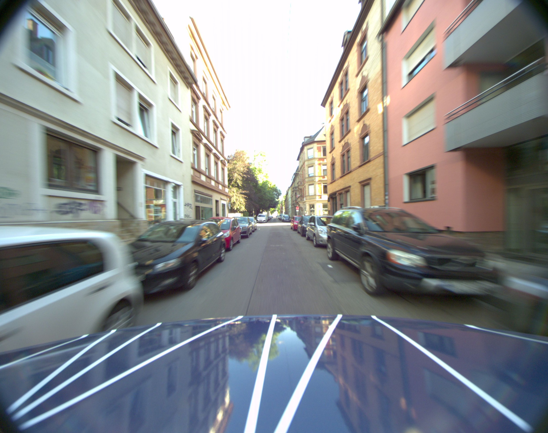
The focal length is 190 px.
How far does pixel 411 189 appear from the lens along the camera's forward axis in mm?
9094

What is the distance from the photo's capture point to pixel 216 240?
20.0ft

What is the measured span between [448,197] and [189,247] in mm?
8615

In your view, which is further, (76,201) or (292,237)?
(292,237)

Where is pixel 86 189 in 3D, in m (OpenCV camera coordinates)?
(-6.30, -0.99, 6.45)

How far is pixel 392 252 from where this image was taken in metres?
3.35

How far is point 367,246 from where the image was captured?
4032 millimetres

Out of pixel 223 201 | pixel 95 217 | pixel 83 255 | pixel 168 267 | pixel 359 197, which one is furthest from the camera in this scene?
pixel 223 201

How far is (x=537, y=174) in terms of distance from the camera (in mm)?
6152

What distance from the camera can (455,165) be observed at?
6520 millimetres

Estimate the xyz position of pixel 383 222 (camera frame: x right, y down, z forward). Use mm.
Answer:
(2554, 94, 4530)

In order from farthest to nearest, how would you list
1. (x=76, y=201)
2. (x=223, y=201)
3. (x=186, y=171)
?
(x=223, y=201) → (x=186, y=171) → (x=76, y=201)

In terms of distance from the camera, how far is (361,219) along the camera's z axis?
15.8 ft

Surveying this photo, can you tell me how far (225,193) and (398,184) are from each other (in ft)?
55.4

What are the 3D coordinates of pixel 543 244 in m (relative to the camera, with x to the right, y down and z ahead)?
(8.67, 0.84, 6.22)

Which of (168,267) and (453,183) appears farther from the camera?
(453,183)

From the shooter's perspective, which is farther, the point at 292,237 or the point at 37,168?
the point at 292,237

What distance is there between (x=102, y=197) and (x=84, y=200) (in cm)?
64

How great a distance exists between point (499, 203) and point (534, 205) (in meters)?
1.14

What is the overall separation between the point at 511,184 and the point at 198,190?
15.7 meters

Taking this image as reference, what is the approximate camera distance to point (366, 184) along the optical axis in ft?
42.9

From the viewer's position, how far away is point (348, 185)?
53.2 ft

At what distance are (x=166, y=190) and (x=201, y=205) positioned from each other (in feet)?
14.8
